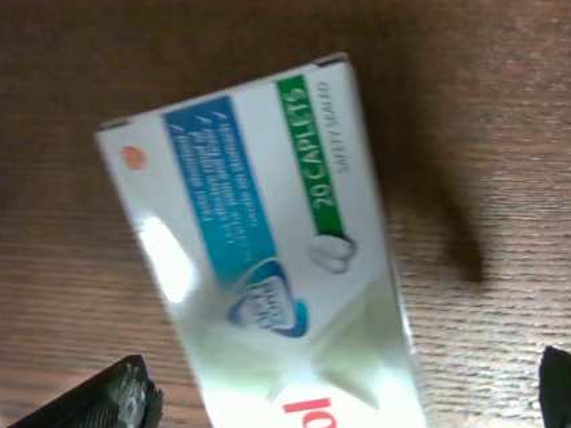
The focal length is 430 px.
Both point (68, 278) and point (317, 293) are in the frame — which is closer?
point (317, 293)

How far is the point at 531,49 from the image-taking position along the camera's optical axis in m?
0.095

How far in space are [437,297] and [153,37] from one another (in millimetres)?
98

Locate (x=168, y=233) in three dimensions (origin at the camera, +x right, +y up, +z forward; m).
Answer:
(-0.024, -0.004, 0.091)

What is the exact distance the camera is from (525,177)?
0.102 metres

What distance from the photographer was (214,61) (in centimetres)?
10.7

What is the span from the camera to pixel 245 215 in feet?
0.284

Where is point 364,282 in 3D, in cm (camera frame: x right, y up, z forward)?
(1.6, -1.4, 8.6)

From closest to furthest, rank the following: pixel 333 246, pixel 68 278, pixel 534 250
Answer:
pixel 333 246, pixel 534 250, pixel 68 278

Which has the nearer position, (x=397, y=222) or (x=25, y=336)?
(x=397, y=222)

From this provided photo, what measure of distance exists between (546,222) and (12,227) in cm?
14.4

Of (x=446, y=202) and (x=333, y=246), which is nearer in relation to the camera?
(x=333, y=246)

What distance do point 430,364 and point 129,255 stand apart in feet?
0.294

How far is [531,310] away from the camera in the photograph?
0.359 feet

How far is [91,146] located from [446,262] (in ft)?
0.321

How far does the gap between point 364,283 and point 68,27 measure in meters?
0.094

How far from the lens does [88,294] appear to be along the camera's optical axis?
0.129 meters

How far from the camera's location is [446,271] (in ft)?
0.363

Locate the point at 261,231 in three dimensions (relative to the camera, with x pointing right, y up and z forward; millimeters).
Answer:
(-5, -4, 87)

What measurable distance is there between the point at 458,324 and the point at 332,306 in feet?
0.154

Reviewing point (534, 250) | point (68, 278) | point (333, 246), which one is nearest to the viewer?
point (333, 246)

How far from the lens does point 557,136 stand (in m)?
0.099

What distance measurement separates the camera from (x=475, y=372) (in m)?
0.116
